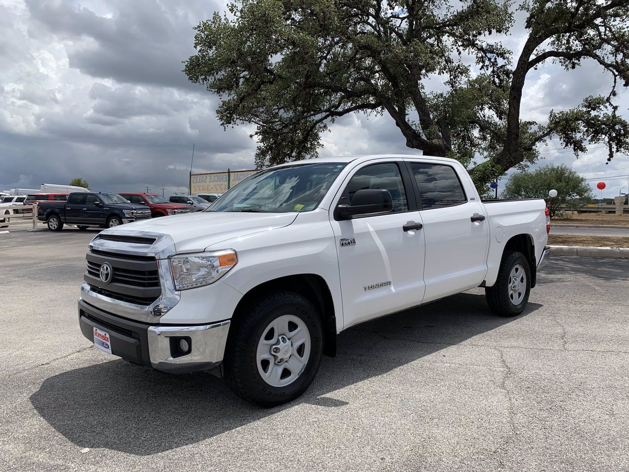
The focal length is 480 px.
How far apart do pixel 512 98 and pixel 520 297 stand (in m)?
9.87

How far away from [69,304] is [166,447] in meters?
4.76

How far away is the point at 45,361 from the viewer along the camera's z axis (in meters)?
4.50

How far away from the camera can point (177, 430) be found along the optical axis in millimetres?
3139

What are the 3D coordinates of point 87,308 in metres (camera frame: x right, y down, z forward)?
(-1.75, 0.56, 3.70)

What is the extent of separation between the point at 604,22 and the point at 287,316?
14.1 m

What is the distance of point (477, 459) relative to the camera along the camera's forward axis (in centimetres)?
272

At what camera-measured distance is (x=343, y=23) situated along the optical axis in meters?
14.3

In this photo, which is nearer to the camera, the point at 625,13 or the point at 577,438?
the point at 577,438

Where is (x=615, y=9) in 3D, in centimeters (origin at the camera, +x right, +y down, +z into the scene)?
(820, -617, 1305)

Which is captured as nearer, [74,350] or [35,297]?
[74,350]

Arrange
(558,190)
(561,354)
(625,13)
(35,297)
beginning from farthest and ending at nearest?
(558,190)
(625,13)
(35,297)
(561,354)

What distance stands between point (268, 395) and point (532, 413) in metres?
1.81

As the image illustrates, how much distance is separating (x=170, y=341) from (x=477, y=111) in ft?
55.4

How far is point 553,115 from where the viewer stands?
1576cm

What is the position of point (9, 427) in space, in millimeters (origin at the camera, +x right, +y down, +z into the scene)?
(-2032, 1276, 3184)

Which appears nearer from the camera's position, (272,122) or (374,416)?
(374,416)

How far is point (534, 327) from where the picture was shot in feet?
17.8

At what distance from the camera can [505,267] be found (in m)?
5.58

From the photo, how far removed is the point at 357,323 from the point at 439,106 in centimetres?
1435

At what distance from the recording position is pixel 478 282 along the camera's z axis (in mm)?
5234

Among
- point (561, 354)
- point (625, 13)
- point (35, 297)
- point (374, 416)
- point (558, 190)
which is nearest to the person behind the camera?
point (374, 416)

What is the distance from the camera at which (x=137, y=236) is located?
3.35 meters
